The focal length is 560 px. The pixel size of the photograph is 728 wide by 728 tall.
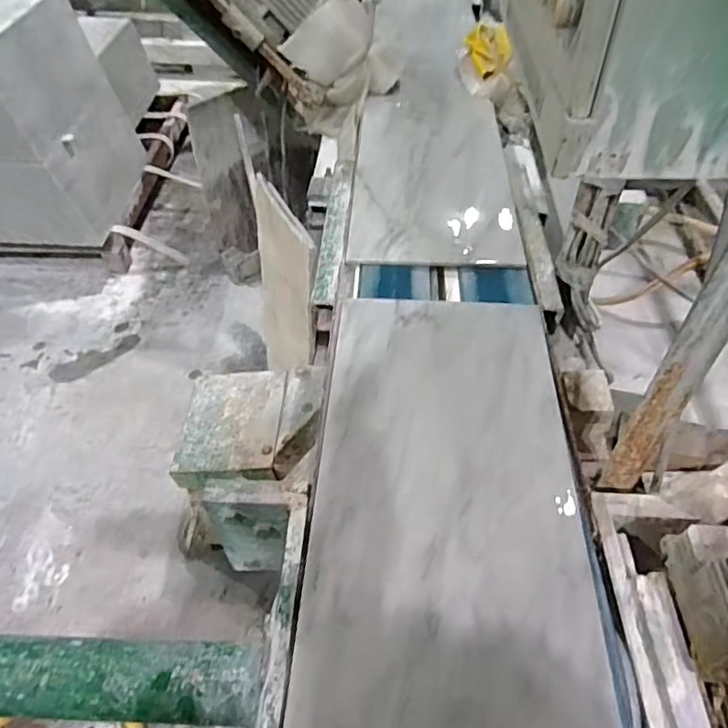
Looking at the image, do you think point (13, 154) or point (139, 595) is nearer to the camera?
point (139, 595)

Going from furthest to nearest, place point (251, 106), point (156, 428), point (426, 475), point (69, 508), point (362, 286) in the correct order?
point (251, 106) > point (156, 428) > point (69, 508) > point (362, 286) > point (426, 475)

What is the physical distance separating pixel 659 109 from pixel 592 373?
539 mm

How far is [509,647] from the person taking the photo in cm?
53.5

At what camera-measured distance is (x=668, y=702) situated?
0.525 meters

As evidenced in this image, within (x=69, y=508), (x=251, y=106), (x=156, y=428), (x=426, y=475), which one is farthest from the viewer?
(x=251, y=106)

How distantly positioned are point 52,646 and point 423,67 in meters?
1.413

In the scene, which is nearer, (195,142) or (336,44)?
(336,44)

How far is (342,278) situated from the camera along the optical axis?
3.030ft

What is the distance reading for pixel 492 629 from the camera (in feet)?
1.794

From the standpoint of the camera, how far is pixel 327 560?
592mm

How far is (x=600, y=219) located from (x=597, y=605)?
57.5cm

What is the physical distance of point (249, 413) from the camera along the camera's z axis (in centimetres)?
119.1

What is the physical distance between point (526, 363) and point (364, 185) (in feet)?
1.681

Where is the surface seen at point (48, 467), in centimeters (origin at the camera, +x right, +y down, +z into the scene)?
(-82.3, 27.2, 147.0)

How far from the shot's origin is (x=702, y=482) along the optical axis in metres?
0.796

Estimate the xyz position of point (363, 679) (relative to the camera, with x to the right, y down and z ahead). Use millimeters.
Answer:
(-1, 295, 511)

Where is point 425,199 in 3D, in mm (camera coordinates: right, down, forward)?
(115, -307, 1057)

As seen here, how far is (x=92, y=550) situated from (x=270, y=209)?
35.61 inches

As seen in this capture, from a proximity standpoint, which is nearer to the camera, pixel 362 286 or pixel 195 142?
pixel 362 286

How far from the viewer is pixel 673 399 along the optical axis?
60.7 cm

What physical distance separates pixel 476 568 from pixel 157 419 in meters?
1.233

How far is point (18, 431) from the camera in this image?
155.0cm
